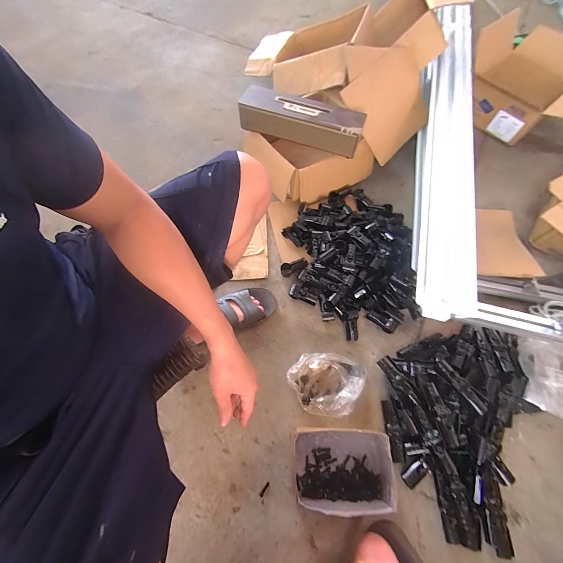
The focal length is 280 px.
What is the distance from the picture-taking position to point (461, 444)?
2.022 ft

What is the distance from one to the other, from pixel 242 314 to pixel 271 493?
0.403 meters

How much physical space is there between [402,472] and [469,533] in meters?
0.154

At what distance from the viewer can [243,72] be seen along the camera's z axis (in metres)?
1.286

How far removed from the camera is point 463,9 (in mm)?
1177

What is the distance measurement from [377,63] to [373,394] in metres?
1.015

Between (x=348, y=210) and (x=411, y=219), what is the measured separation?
24.1 cm

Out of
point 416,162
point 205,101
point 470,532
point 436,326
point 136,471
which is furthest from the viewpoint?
point 205,101

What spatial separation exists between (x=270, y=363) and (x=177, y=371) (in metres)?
0.265

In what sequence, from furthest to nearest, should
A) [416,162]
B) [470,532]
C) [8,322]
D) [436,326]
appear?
[416,162]
[436,326]
[470,532]
[8,322]

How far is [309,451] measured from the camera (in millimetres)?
646

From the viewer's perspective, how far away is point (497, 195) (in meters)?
0.995

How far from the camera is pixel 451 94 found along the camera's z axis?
120.0cm

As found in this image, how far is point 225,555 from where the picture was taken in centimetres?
55.0

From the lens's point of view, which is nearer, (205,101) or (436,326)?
(436,326)

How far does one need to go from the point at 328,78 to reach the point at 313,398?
1.068 metres

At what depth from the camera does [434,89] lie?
1.243 meters

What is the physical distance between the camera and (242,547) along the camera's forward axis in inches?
21.79

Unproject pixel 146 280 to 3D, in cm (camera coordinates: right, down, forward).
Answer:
(-20.0, -0.2, 41.7)

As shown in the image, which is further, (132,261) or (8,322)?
(132,261)

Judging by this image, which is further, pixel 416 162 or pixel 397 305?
pixel 416 162

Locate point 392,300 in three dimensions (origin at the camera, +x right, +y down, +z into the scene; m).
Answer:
(0.310, 0.054, 0.782)

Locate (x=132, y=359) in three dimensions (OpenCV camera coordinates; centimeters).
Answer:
(-22.9, 12.0, 42.9)
